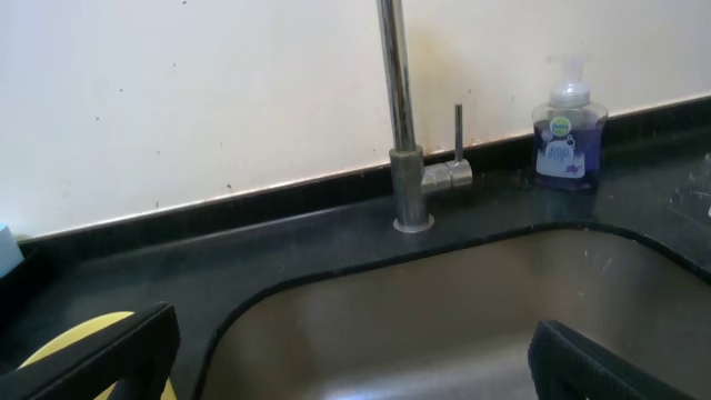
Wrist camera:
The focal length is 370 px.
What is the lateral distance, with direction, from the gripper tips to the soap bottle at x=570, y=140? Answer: right: 254 mm
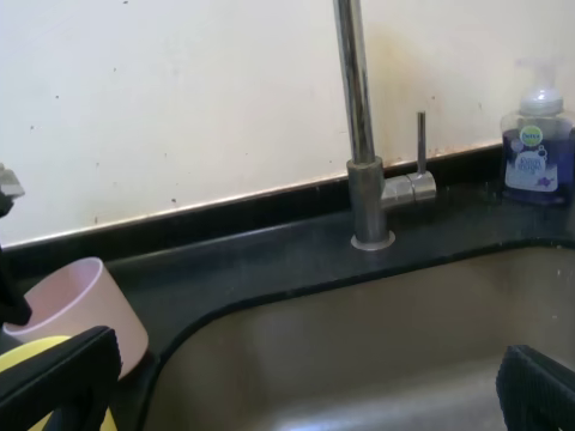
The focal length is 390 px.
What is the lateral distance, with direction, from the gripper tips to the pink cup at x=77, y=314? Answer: left: 167 mm
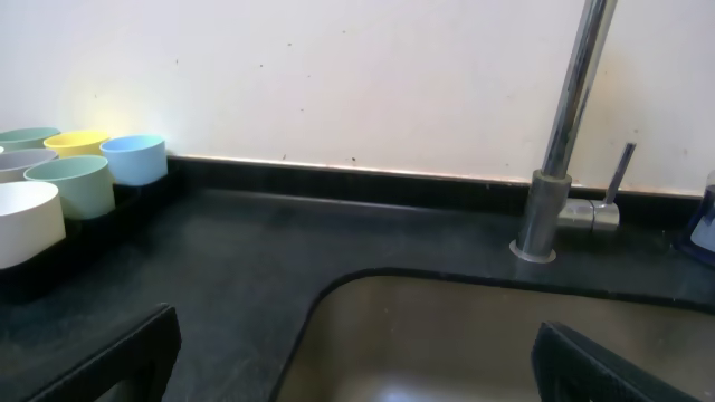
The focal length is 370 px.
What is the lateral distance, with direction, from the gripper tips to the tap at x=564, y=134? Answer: right: 195 mm
